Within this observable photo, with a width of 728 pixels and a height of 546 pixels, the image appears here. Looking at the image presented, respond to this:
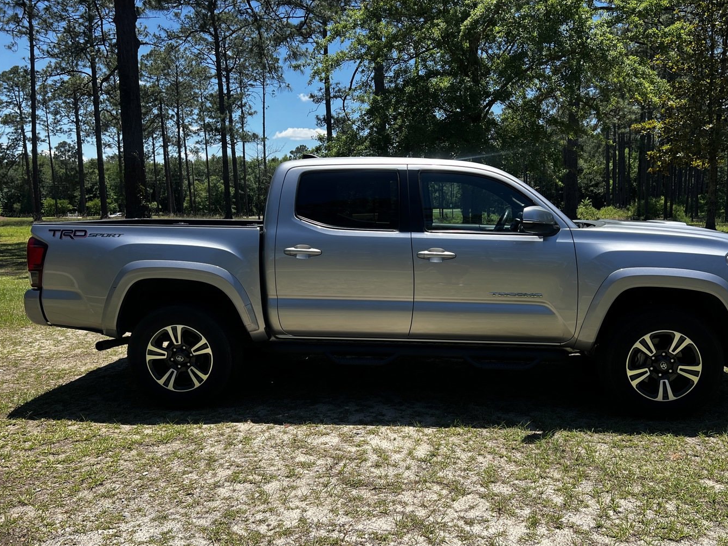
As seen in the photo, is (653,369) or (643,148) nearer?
(653,369)

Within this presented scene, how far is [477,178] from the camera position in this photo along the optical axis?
15.3 ft

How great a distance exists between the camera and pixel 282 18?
48.9 ft

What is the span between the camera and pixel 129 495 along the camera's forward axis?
3384mm

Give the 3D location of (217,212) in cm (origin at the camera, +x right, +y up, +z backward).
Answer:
(-1156, 481, -4634)

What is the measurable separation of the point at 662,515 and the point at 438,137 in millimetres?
12697

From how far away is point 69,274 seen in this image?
4.75 metres

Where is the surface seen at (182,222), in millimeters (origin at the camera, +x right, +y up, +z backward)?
(-1558, 435, -5062)

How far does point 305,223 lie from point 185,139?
50.5 m

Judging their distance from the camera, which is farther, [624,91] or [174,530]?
[624,91]

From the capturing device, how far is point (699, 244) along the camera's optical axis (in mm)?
4221

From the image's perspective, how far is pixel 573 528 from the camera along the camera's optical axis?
9.51 feet

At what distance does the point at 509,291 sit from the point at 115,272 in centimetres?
309

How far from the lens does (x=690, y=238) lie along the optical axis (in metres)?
4.26

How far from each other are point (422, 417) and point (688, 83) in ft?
61.1

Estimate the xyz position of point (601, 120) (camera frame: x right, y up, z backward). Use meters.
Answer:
(7.11, 4.55, -16.92)

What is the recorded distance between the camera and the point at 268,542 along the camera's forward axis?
287 cm

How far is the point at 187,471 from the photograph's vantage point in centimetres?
366

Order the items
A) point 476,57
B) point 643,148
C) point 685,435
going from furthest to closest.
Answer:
point 643,148
point 476,57
point 685,435

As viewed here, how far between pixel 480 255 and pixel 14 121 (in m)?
55.7

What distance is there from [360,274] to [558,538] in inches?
92.7

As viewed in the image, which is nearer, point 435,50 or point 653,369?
point 653,369

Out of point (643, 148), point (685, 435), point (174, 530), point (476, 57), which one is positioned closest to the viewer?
point (174, 530)
